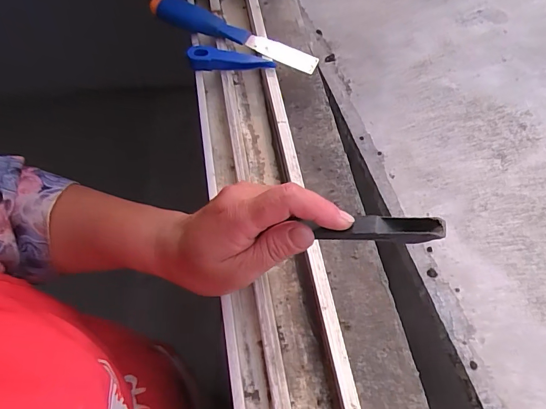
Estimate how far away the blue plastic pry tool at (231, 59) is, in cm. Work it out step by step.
Opposite edges: (189, 62), (275, 62)
Real span across the view ≈ 8.6 cm
Span in pixels = 275 − 189 = 86 px
Focal length ≈ 400 px
Distance = focal length × real span / span in pixels = 400 × 8.6 / 86 = 40.0 cm
